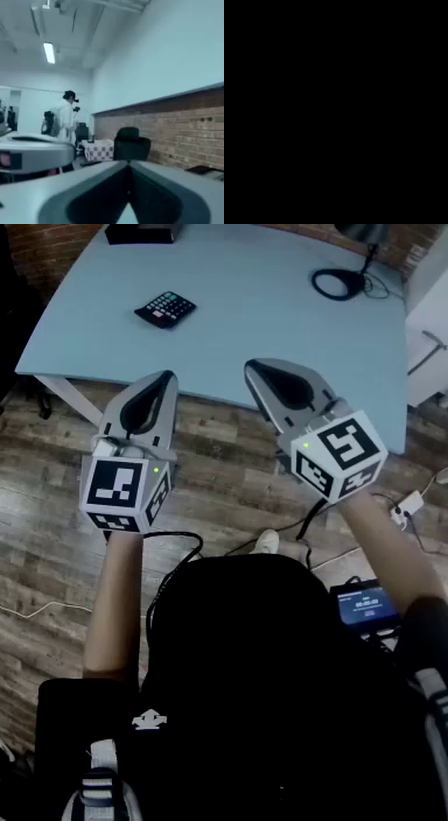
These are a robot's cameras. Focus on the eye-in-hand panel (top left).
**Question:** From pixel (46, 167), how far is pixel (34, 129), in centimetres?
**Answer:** 494.1 cm

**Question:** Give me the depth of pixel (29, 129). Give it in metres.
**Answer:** 4.394 m

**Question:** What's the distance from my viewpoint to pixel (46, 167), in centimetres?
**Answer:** 15.8 cm

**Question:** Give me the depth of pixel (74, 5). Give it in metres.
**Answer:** 2.115 m

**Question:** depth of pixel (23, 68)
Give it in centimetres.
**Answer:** 434.1 cm

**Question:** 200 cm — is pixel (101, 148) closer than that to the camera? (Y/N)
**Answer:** N

